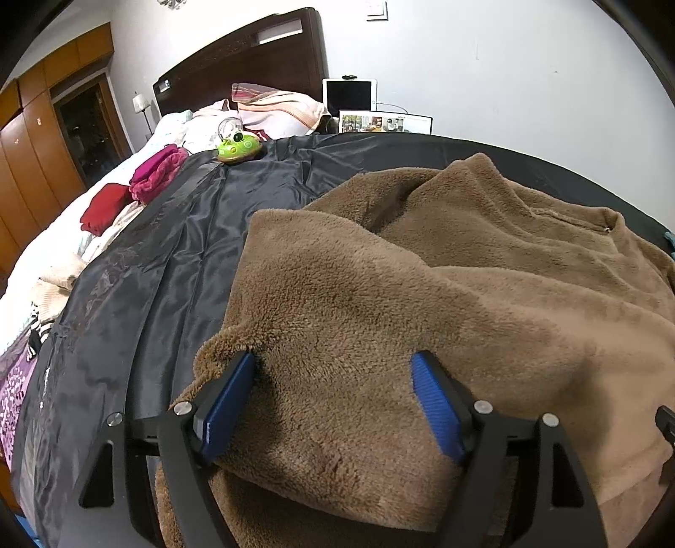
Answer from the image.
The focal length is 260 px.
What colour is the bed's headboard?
The headboard is dark brown.
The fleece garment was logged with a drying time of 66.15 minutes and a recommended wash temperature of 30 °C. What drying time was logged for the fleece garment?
66.15 minutes
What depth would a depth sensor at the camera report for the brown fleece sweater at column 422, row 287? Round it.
0.11 meters
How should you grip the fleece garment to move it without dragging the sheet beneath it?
Pinch a raised fold of the fleece and lift it straight up before moving it sideways.
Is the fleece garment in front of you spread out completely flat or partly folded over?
Partly folded over
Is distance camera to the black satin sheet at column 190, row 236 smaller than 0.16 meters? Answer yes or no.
no
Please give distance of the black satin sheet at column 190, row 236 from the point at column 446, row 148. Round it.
0.34 meters
